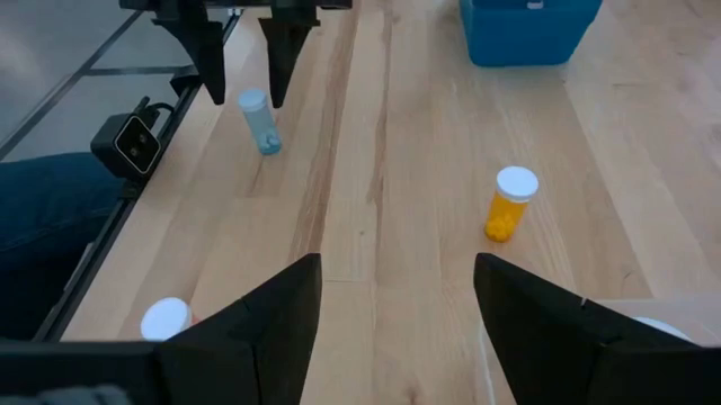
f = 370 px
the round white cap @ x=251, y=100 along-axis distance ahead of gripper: 23 centimeters
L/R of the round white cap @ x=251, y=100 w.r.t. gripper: left
